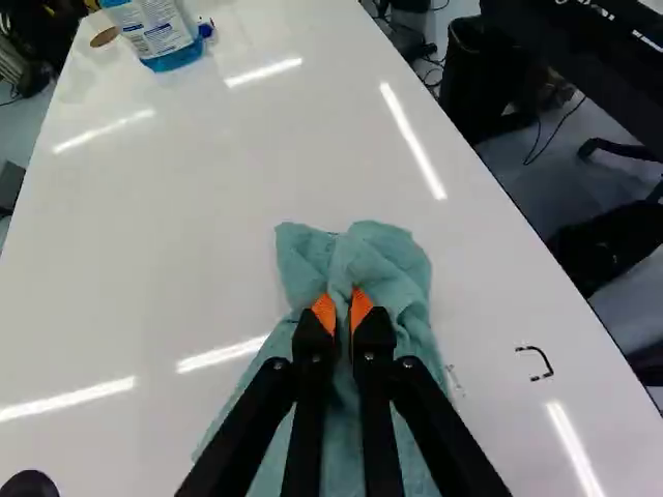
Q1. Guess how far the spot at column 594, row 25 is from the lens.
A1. 42.1 centimetres

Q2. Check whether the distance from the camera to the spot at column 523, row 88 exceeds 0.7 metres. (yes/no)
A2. yes

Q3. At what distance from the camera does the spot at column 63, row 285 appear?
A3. 26.6 centimetres

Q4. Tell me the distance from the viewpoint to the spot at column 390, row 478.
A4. 7.9 centimetres

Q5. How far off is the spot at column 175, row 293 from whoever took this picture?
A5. 24.4 centimetres

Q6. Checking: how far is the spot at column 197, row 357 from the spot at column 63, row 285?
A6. 19.6 centimetres

